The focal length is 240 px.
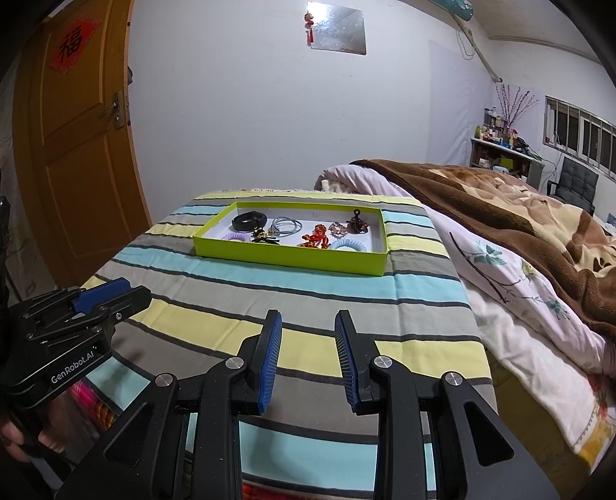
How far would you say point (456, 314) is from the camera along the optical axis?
22.3 cm

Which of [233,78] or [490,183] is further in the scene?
[233,78]

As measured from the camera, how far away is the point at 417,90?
1327mm

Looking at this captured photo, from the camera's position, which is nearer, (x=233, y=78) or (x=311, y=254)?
(x=311, y=254)

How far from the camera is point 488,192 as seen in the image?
71.8 centimetres

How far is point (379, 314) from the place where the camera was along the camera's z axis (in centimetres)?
23.9

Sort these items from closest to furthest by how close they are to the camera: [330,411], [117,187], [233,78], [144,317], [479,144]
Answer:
[330,411], [144,317], [117,187], [233,78], [479,144]

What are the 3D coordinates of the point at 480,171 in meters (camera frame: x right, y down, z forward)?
(0.936, -0.468, 0.959)

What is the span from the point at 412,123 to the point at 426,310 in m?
1.780

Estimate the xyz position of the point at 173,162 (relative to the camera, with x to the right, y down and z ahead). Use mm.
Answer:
(-782, -569, 1163)

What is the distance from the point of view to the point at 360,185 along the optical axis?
71.2 cm

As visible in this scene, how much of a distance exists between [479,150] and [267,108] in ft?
6.670

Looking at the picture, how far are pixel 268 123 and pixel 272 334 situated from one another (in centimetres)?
141.1

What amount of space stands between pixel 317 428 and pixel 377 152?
1711mm

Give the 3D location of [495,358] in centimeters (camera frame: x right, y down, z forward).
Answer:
(34.4, 18.2, 29.9)

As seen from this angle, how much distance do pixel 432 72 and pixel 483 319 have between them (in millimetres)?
1966

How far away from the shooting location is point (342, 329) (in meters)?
0.104

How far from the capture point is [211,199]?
0.576m

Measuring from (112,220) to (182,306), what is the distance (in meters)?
1.103

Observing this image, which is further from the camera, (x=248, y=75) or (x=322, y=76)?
(x=322, y=76)

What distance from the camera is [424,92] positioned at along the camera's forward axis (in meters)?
1.349

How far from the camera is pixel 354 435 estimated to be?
135 mm

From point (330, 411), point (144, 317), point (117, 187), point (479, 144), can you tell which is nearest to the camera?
point (330, 411)
